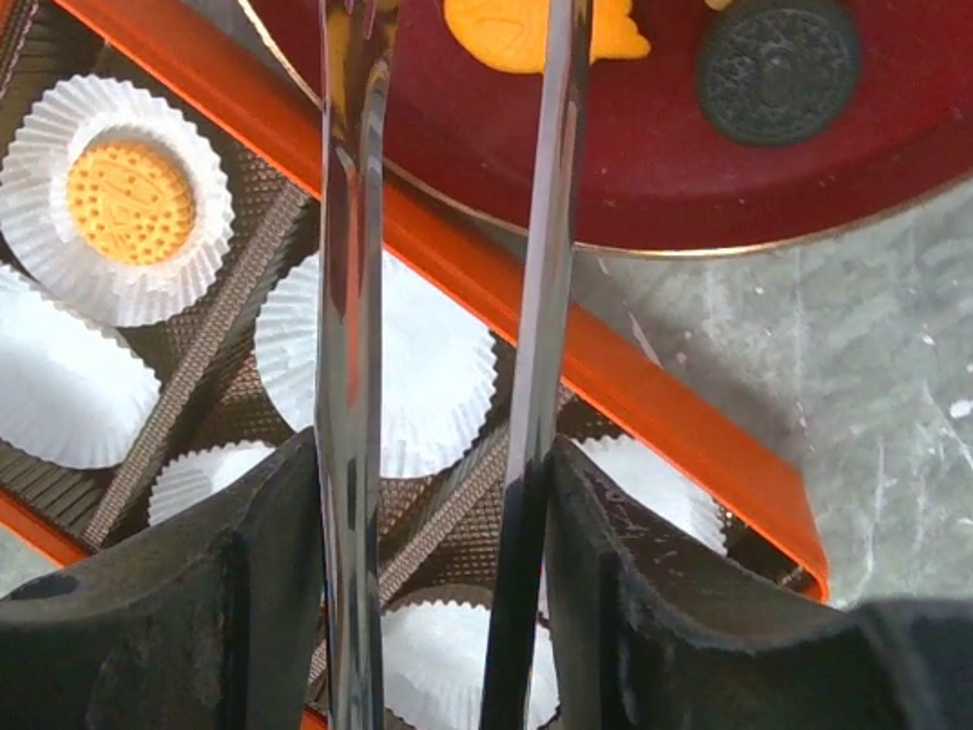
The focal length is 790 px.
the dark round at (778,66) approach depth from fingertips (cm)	12.2
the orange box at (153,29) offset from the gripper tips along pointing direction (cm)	14.5
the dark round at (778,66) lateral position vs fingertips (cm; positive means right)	+9.3
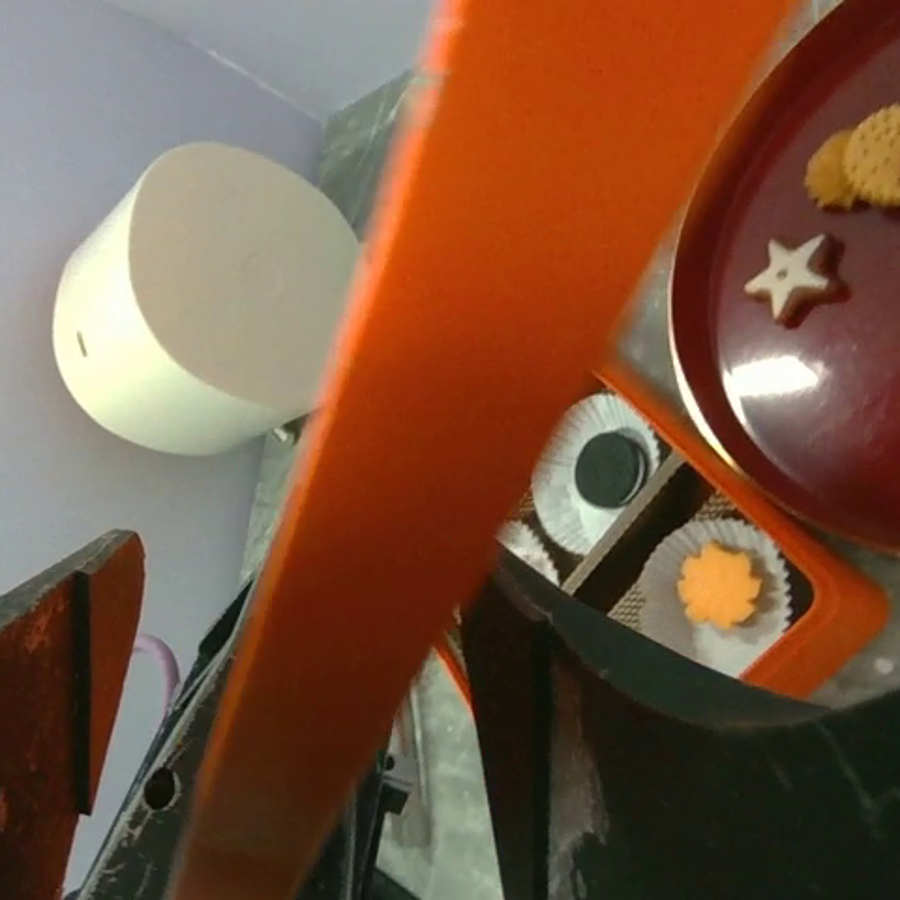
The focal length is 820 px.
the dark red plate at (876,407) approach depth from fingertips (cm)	17.9
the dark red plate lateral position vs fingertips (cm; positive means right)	+26.3
